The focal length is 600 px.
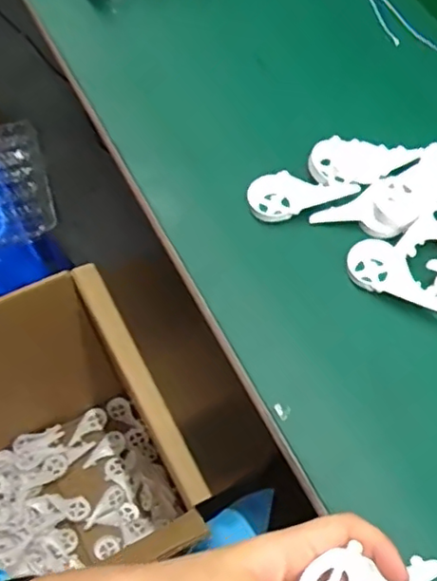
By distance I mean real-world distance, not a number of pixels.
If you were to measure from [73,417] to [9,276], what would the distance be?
1.176 ft

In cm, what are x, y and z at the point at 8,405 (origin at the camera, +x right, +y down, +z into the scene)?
(-36.7, 20.6, 107.8)

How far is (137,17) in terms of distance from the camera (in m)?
0.732

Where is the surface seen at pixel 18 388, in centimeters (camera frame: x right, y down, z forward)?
(-34.0, 17.2, 105.4)

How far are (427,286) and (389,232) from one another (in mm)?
64

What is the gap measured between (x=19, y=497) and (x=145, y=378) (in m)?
0.335

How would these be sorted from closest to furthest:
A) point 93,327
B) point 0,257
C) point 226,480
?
point 226,480 < point 0,257 < point 93,327

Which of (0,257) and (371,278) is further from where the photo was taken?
(0,257)

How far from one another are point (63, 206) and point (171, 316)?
0.777 meters

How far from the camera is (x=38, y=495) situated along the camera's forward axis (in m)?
1.123

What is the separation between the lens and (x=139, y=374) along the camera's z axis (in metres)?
1.069

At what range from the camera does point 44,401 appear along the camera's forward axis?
111.6 centimetres

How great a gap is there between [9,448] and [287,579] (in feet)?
3.166

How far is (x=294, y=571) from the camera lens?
30.4cm

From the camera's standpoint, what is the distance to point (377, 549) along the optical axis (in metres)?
0.309

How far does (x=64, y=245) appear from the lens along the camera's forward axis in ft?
5.095

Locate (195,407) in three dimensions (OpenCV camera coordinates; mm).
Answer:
(-29, 151, 759)

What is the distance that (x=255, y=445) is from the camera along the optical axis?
0.708 metres

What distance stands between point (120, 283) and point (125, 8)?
12.63 inches

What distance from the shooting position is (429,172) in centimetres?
53.5

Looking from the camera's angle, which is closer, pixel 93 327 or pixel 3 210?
pixel 3 210

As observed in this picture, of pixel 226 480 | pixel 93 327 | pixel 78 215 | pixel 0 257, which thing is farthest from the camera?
pixel 78 215
